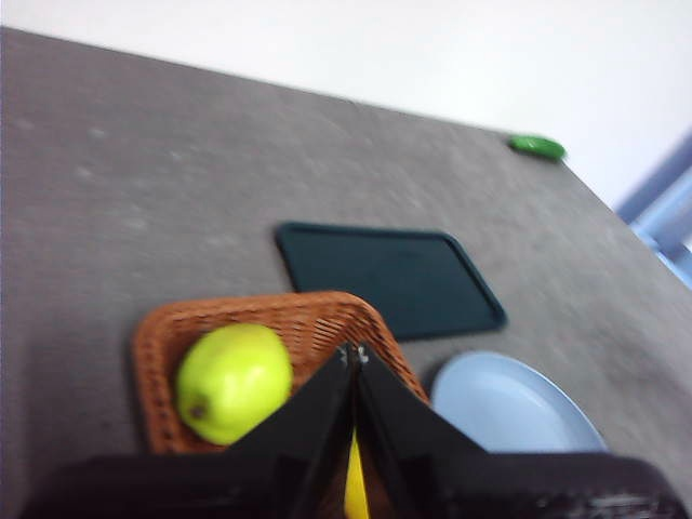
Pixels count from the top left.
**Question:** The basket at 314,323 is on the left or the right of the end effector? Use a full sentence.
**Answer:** With respect to the fingers, the basket at 314,323 is located on the left.

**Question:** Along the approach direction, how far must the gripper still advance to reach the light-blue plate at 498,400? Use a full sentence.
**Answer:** The remaining forward travel before the fingers are even with the light-blue plate at 498,400 is 30.8 centimetres.

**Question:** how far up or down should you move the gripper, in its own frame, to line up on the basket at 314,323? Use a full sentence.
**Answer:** For the arm to point straight at the basket at 314,323, its up/down shift in the gripper's frame is 12.4 centimetres down.

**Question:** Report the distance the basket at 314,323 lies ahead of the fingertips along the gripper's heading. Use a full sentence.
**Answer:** The approach depth from the fingertips to the basket at 314,323 is about 25.4 centimetres.

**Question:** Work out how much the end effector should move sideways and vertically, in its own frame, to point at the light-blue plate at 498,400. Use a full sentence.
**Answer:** To center the light-blue plate at 498,400 on the tool axis, the gripper moves 14.9 centimetres to the right and 24.0 centimetres down.

